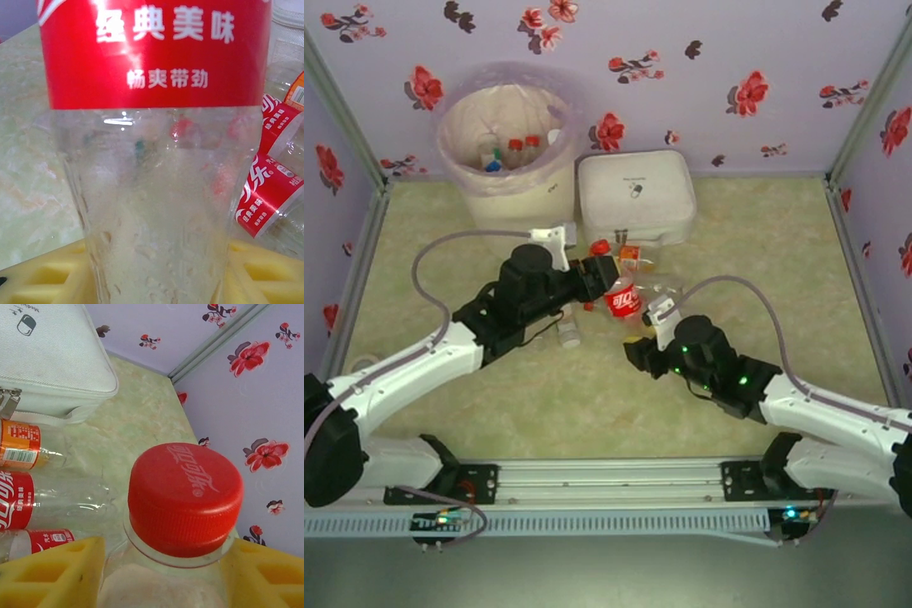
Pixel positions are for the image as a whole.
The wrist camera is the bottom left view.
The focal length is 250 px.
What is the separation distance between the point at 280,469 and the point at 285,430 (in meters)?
0.10

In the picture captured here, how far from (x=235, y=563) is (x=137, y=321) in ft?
2.05

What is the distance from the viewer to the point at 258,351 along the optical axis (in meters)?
0.66

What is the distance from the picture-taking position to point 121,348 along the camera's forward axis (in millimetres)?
643

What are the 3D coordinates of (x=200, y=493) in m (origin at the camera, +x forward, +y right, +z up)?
(0.064, 0.013, -0.010)

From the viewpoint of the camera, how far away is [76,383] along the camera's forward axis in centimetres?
33.5

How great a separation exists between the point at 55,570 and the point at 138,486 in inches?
1.19

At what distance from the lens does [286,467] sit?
0.62 m

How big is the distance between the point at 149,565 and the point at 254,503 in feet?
2.21

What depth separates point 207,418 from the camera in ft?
2.51

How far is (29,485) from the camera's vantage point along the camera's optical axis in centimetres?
26.0

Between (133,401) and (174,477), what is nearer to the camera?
(174,477)

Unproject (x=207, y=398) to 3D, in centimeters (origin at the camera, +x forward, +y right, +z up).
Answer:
(76.3, 17.3, 17.9)

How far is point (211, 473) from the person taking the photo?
2.83 inches

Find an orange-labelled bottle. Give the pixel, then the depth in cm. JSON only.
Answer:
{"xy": [16, 445], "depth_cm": 27.6}

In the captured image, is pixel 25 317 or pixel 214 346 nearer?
pixel 25 317

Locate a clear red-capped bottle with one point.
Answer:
(185, 497)

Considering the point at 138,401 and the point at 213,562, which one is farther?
the point at 138,401

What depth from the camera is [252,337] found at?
67.3cm
